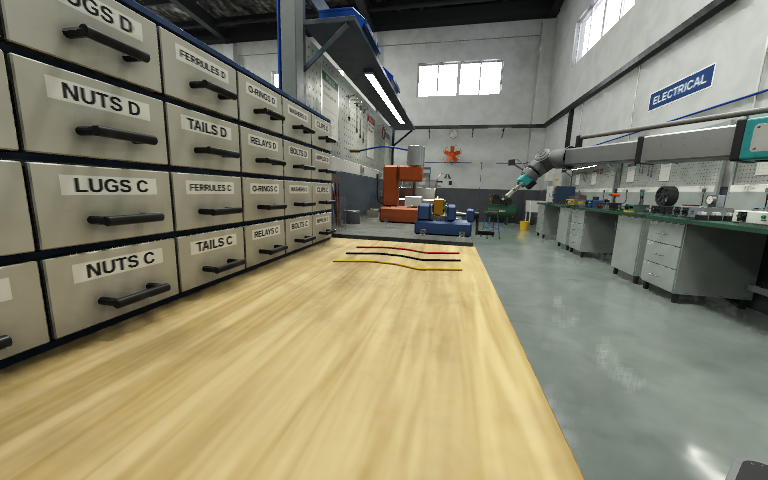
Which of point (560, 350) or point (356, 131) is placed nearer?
point (356, 131)

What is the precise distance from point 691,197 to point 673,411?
3488 mm

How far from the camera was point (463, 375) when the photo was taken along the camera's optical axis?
30.8 cm

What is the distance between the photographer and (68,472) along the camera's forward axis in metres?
0.193

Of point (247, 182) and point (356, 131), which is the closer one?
point (247, 182)

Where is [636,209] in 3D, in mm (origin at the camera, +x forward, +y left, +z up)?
(3974, -3344, 404)

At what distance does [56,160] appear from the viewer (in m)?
0.326

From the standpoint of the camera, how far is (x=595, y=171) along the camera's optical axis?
20.366 ft

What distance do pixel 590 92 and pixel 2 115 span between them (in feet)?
27.672

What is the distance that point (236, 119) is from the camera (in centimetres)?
59.7

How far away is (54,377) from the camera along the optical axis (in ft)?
0.935

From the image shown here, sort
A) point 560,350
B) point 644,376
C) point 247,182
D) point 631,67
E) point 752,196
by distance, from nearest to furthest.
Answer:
point 247,182 → point 644,376 → point 560,350 → point 752,196 → point 631,67

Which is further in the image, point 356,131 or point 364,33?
point 356,131

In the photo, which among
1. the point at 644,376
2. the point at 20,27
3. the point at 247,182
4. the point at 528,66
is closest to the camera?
the point at 20,27

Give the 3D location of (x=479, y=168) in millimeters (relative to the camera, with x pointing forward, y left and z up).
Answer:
(10779, -3430, 2568)

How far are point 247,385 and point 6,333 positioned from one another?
0.242 meters

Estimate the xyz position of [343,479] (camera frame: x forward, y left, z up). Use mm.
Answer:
(194, 26, -155)

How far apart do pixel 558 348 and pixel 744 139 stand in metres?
1.723

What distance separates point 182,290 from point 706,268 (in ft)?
13.890

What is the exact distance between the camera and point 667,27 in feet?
14.393

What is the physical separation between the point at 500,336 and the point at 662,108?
5948 millimetres

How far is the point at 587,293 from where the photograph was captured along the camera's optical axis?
10.661 feet

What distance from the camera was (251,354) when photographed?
334 mm
